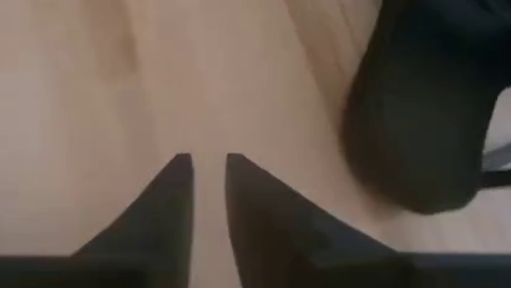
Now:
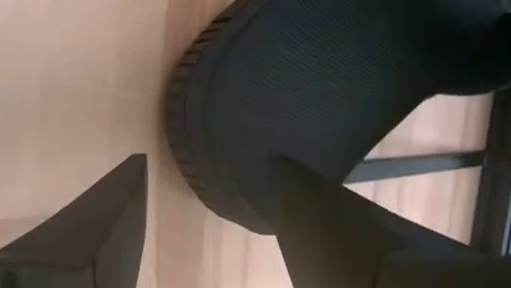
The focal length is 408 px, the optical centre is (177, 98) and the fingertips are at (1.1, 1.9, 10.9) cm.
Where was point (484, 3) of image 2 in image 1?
[494, 23]
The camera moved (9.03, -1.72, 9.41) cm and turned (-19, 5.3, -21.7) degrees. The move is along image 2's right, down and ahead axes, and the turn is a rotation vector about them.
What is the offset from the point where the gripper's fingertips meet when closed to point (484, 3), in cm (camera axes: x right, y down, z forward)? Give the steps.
Match in image 1: (494, 23)
Lens distortion: small
Without the rotation = (494, 23) rotated by (19, -5.3, 21.7) degrees = (487, 6)
Disparity in x = 487 - 484 = 3 px, too small to triangulate
Depth ≈ 22.5 cm
Right of the camera ≈ 17.2 cm
Down from the camera ≈ -5.3 cm
Offset = (right, down, depth) - fingertips = (17.2, -5.3, 22.5) - (1.1, 1.9, 10.9) = (16.1, -7.2, 11.6) cm
Between the fingers? no
